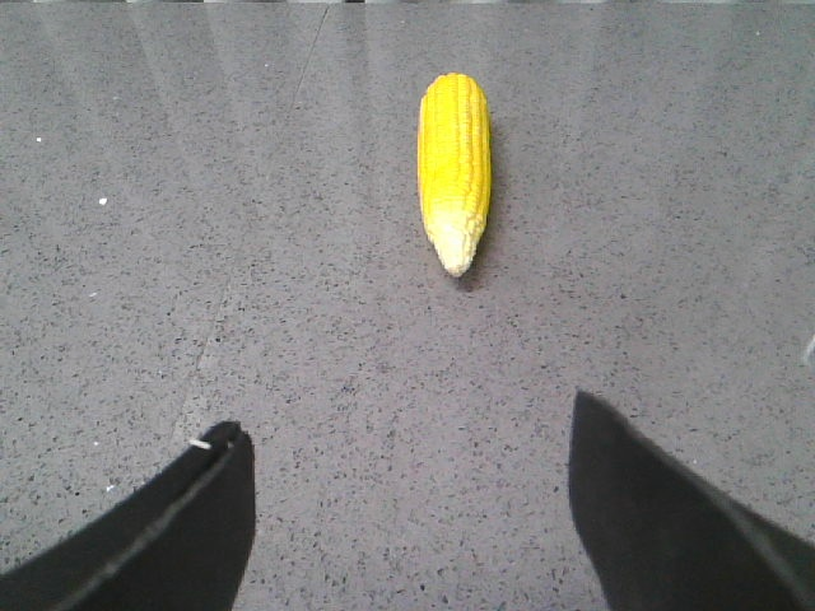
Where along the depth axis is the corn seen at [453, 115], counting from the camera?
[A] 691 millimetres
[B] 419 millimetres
B

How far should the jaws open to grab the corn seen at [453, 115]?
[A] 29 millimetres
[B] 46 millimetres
B

